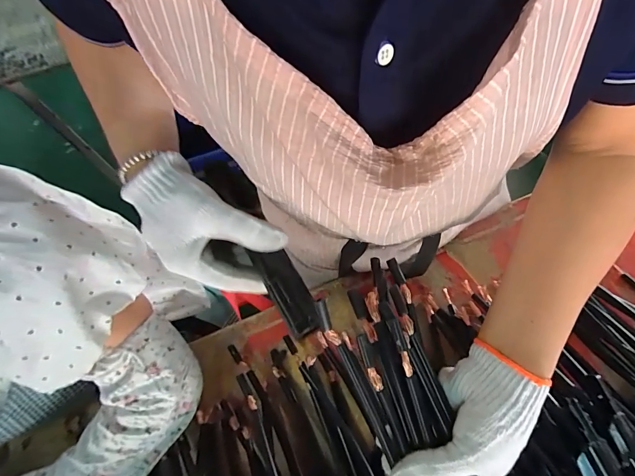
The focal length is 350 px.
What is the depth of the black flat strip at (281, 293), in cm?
29.8
